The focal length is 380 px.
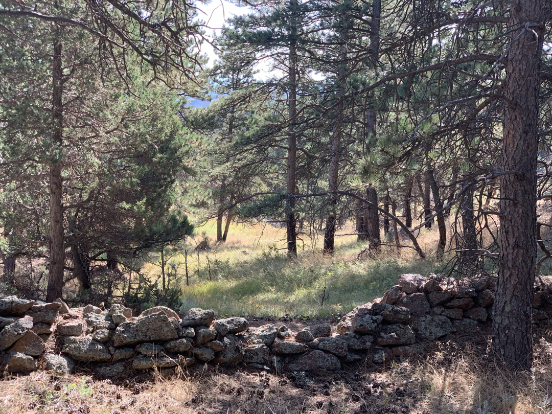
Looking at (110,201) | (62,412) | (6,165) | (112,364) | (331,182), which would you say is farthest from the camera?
(331,182)

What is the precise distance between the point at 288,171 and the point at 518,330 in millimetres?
10594

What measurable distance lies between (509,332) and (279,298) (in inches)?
198

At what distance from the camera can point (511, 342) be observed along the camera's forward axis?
4.45 m

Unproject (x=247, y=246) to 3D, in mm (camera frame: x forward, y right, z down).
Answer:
(21375, -1601, 2235)

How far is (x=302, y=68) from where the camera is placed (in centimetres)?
1265

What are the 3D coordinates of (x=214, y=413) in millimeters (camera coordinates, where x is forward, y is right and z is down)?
(3500, -564, 1905)

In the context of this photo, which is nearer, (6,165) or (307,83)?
(6,165)

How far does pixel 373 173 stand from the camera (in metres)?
5.53

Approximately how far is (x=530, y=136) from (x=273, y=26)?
7.25m

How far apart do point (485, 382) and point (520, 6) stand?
4265mm

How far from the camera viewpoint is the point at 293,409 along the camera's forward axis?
11.9 feet

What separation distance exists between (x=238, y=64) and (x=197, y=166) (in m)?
3.65

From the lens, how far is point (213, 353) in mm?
4266

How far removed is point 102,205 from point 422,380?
21.7 ft

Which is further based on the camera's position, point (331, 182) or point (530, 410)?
point (331, 182)

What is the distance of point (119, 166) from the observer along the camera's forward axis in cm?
742

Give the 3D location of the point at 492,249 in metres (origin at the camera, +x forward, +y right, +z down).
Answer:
(6.98, 3.99, 0.78)

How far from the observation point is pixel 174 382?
12.6 feet

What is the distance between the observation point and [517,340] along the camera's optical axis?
4.42 metres

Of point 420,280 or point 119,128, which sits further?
point 119,128

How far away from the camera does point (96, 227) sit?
26.6ft

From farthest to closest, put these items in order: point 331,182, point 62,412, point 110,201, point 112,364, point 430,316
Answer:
1. point 331,182
2. point 110,201
3. point 430,316
4. point 112,364
5. point 62,412
